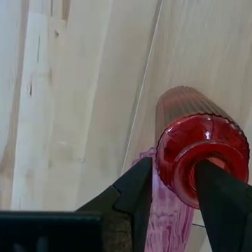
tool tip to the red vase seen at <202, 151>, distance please 1.6 cm
